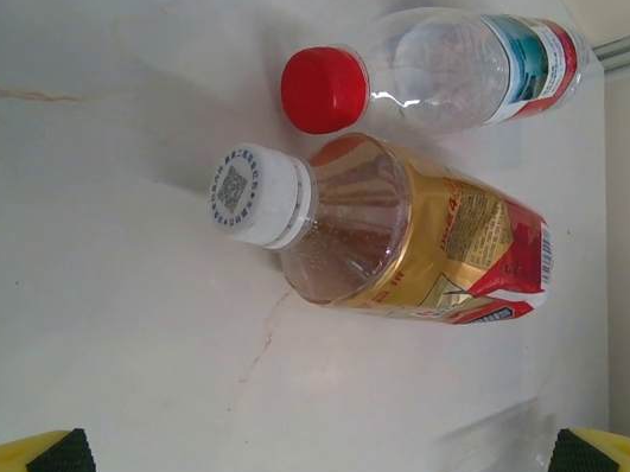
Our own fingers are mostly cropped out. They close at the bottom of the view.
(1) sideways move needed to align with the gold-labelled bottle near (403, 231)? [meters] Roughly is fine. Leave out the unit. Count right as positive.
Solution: +0.03
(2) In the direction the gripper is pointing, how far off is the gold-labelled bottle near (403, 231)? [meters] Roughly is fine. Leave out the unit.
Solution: 0.08
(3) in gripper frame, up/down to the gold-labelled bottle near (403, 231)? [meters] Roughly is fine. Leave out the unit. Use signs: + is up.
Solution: +0.02
